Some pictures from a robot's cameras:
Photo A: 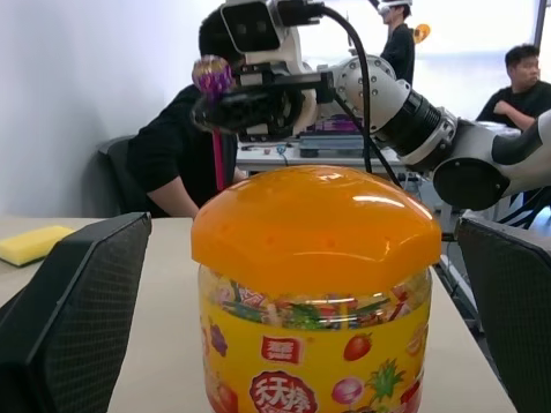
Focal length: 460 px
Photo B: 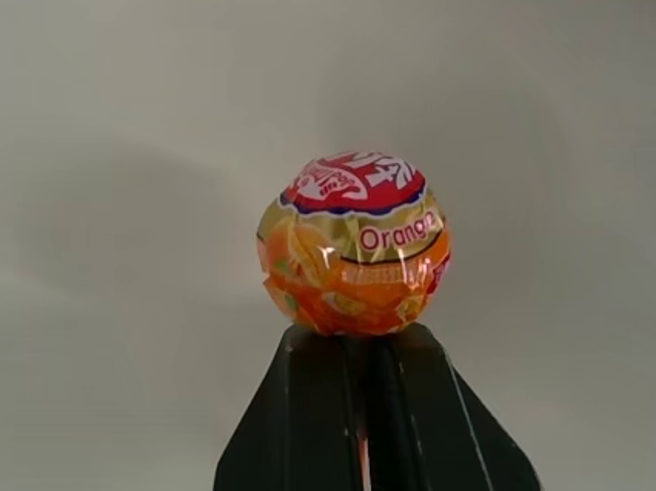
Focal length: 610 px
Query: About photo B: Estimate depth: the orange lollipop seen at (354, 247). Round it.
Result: 8 centimeters
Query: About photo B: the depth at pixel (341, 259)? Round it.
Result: 8 centimeters
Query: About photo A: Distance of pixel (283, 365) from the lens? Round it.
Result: 22 centimeters
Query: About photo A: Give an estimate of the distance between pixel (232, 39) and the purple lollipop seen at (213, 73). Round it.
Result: 5 centimeters
